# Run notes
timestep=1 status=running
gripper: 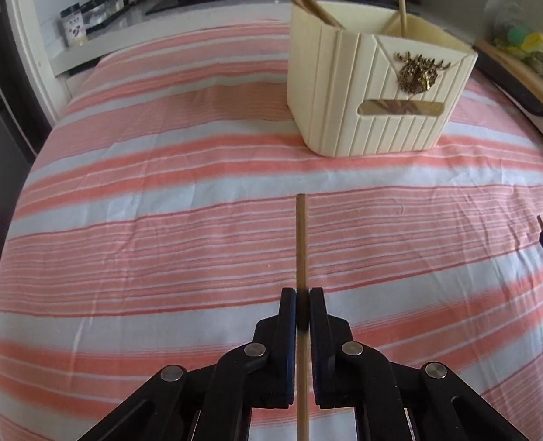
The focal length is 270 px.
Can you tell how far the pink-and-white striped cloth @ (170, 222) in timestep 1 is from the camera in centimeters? 20.7
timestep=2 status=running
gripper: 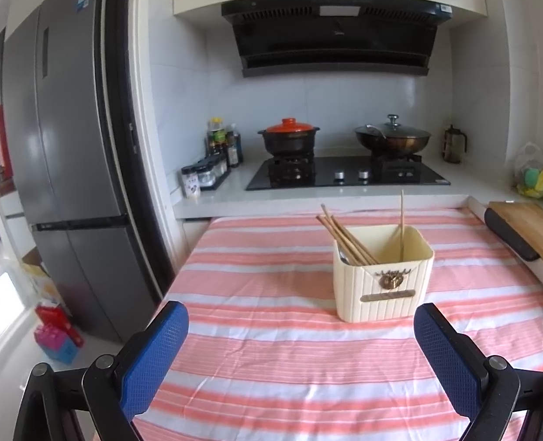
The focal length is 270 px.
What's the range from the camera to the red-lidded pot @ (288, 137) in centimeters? 98.4
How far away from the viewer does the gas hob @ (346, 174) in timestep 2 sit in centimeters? 99.3
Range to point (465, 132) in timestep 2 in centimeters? 100.5
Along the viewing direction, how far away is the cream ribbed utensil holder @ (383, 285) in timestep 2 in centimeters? 38.9
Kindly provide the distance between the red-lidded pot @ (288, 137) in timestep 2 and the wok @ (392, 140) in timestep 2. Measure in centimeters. 38.4
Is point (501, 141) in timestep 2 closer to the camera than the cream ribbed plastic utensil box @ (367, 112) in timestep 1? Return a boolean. false
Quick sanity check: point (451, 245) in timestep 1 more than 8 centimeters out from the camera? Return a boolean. true
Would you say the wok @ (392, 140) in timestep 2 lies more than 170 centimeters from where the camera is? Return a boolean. false
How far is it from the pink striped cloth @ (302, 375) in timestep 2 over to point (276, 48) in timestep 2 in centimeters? 117.4
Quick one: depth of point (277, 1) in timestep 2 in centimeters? 73.5
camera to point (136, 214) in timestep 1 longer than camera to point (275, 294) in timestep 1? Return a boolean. true
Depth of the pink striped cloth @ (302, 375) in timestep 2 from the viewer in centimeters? 35.1
